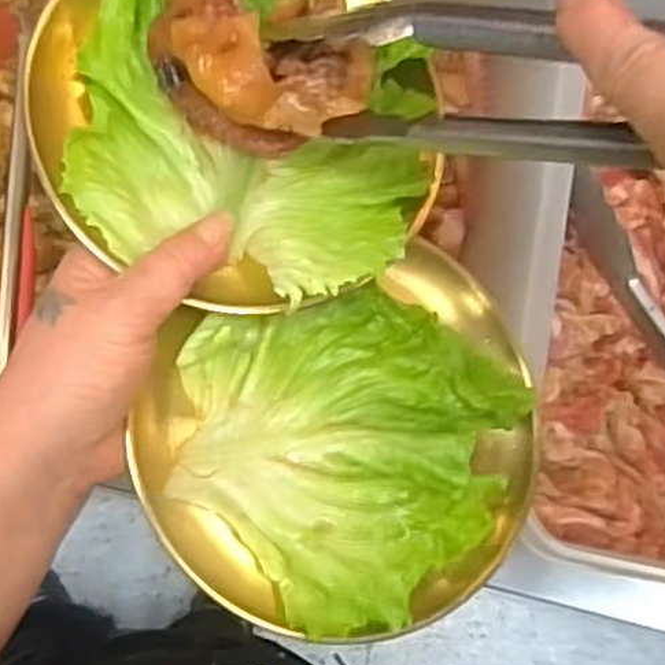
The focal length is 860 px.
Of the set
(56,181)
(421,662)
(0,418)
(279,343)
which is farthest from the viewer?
(421,662)

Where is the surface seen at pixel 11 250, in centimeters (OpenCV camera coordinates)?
(-15.3, -4.0, 39.8)

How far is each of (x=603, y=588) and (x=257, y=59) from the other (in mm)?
407

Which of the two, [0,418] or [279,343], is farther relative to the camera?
[279,343]

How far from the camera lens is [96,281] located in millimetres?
309

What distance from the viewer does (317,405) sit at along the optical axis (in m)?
0.349

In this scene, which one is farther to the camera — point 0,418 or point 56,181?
point 56,181

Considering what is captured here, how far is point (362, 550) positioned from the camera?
0.339 metres

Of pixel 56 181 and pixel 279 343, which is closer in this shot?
pixel 56 181

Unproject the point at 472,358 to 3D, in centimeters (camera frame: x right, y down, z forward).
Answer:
(5.3, 1.2, 36.2)

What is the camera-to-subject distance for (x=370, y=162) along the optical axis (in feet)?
1.193

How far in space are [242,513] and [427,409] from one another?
0.275 ft

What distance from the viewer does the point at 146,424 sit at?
31.9cm

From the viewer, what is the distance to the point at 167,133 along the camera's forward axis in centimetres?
33.5

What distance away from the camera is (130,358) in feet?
0.975

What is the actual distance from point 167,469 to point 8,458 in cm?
6.3

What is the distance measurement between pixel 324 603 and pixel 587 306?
257 millimetres

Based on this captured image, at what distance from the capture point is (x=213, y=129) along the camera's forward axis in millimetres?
344

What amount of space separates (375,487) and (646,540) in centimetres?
21.6

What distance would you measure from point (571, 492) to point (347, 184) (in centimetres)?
23.9

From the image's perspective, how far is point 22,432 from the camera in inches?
11.27

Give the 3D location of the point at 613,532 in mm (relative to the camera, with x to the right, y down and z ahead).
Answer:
(148, 110, 494)

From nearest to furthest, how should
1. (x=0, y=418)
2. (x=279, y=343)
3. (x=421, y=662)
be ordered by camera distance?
(x=0, y=418)
(x=279, y=343)
(x=421, y=662)
